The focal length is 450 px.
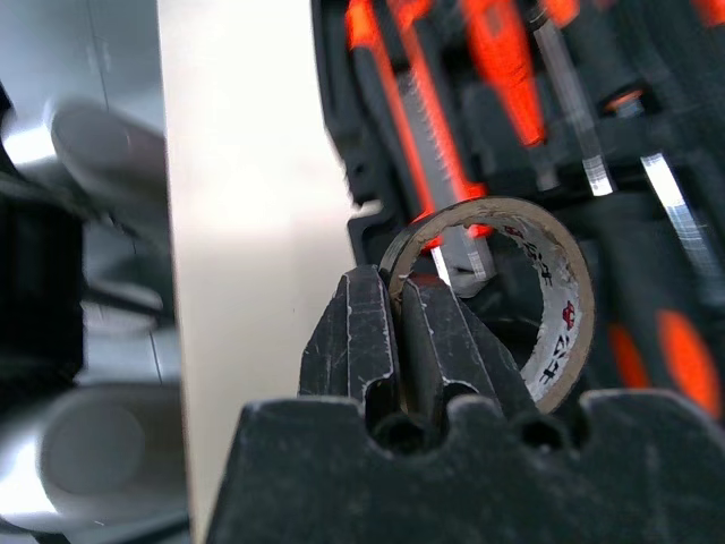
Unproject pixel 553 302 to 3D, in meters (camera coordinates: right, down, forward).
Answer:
(0.058, 0.010, 0.133)

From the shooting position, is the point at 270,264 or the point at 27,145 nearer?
the point at 270,264

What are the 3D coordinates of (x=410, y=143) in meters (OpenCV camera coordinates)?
(0.020, -0.047, 0.169)

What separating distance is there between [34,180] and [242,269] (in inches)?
10.21

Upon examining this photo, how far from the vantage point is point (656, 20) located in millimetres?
178

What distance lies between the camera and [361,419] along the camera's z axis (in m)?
0.059

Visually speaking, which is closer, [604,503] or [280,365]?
[604,503]

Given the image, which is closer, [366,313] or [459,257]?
[366,313]

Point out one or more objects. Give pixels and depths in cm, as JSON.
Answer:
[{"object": "small tape roll", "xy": [546, 282], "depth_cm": 13.7}]

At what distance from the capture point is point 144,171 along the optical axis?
1.267 ft

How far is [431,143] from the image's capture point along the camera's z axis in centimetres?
16.8

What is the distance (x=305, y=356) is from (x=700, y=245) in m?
0.152

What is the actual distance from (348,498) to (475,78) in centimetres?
17.2

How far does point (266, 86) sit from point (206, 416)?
142 mm

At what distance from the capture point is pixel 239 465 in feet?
0.177

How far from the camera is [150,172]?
1.286 feet

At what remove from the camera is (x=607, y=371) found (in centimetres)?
14.2

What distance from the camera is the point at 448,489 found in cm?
5.0
